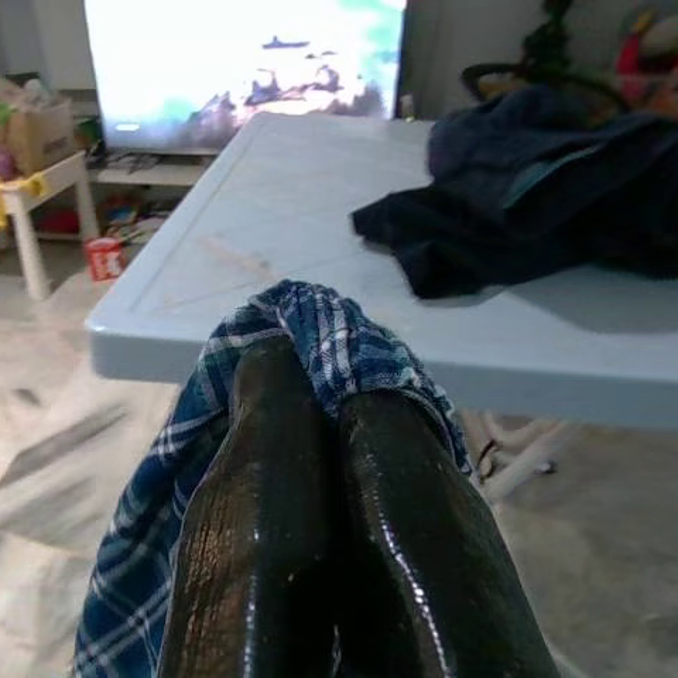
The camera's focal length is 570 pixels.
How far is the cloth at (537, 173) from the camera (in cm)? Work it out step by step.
Real size ≈ 14.9 cm
Edge pixels: (530, 88), (546, 274)
Apparent size = √((546 - 530)² + (274 - 88)²) = 187 px
Depth = focal length · real size / apparent size = 570 · 14.9 / 187 = 45.4 cm
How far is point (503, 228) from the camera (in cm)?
42.1
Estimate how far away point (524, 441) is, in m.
0.734
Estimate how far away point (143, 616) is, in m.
0.128
